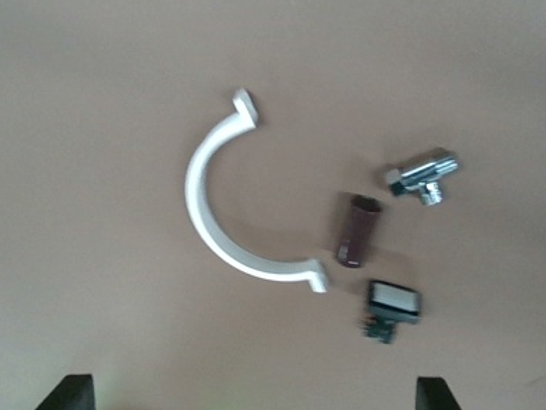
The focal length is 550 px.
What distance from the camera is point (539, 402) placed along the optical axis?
0.56m

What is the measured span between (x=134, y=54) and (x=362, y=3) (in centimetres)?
19.8

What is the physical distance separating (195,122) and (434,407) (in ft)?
1.29

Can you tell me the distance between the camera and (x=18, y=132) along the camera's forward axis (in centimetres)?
52.2

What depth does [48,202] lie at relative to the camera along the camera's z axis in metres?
0.55

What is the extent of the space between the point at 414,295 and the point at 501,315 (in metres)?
0.09

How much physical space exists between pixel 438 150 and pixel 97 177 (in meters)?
0.32

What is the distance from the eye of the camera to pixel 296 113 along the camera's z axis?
46.8 centimetres

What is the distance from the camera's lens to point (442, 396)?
0.436 ft

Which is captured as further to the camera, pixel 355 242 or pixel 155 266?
pixel 155 266

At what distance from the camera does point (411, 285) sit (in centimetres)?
52.1

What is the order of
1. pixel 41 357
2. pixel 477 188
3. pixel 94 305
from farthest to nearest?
pixel 41 357, pixel 94 305, pixel 477 188

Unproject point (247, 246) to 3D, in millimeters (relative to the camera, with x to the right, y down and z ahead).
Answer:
(-25, 40, 534)

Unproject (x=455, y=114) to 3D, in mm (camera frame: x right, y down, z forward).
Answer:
(151, -75, 445)

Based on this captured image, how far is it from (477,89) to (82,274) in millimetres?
432

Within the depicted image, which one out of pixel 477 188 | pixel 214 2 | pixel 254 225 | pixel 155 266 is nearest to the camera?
pixel 214 2

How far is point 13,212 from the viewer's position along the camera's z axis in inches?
22.24

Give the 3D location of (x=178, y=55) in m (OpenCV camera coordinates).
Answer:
(-0.080, -0.127, 0.463)

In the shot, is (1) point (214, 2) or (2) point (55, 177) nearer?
(1) point (214, 2)

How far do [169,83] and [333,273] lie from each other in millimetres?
234

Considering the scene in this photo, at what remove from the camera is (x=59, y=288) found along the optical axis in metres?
0.60

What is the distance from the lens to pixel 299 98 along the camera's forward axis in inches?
18.18

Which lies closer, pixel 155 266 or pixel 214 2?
pixel 214 2
